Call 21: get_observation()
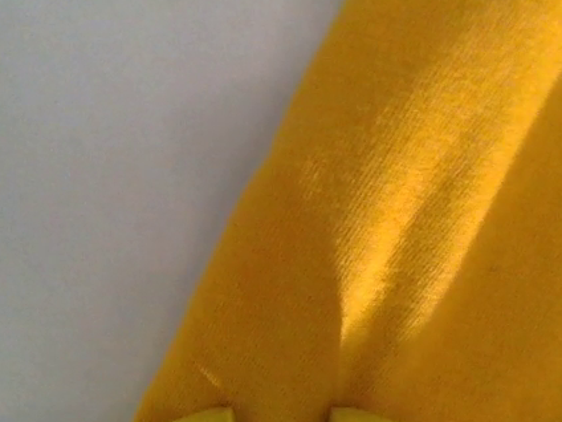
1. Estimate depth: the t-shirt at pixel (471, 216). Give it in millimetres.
83 mm
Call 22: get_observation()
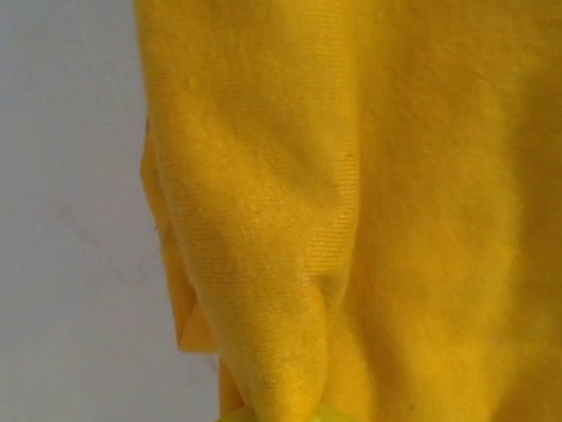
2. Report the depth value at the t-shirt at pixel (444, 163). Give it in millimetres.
124 mm
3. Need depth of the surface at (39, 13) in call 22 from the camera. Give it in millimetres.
182 mm
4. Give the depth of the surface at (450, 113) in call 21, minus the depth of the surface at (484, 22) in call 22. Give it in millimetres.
-40 mm
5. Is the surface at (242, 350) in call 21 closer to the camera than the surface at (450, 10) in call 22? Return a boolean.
true
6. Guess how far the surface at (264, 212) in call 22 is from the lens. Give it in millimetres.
86 mm
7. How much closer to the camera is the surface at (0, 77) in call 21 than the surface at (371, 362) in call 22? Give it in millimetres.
49 mm
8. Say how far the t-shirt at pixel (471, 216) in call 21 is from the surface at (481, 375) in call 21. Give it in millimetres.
27 mm
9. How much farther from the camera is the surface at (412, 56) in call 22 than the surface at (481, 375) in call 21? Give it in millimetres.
37 mm
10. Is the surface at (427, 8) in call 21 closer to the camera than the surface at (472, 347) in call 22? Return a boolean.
true
